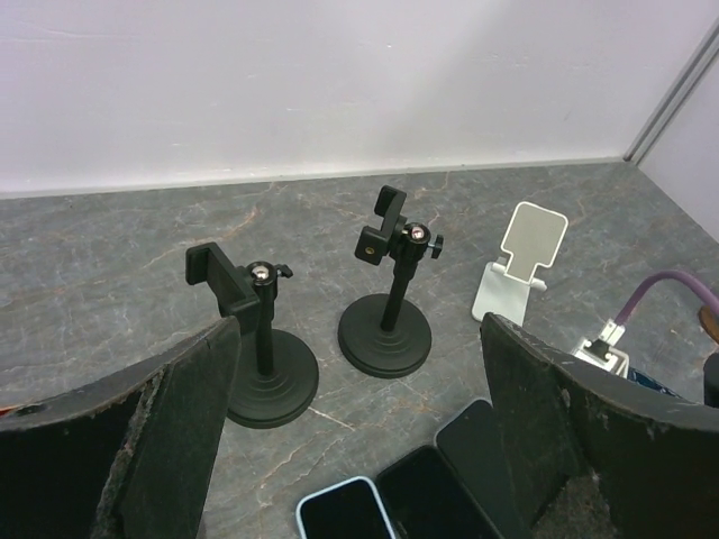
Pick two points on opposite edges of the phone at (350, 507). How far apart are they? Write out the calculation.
True size ≈ 7.7 cm
Edges: (298, 507), (383, 507)
Apparent size = 383 − 298 = 85 px
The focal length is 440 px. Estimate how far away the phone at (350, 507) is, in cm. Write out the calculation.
Distance = focal length × true size ÷ apparent size = 440 × 7.7 ÷ 85 = 39.9 cm
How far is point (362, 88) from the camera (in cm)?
65.5
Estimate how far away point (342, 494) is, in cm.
39.9
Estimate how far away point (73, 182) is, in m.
0.63
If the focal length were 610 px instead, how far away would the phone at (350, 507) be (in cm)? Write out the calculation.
Distance = focal length × true size ÷ apparent size = 610 × 7.7 ÷ 85 = 55.3 cm
